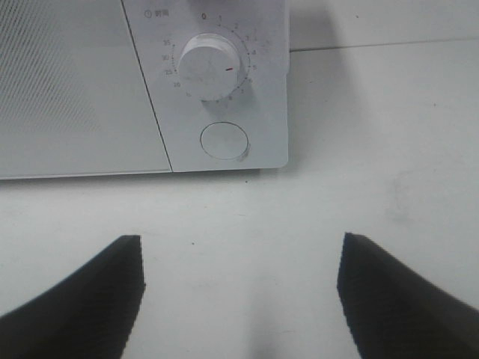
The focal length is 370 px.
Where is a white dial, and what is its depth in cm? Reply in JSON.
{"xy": [210, 63], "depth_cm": 21.9}
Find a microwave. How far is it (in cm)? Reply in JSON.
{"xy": [117, 86], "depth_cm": 25.4}
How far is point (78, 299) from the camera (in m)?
0.079
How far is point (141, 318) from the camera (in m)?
0.229
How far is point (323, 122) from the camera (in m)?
0.362
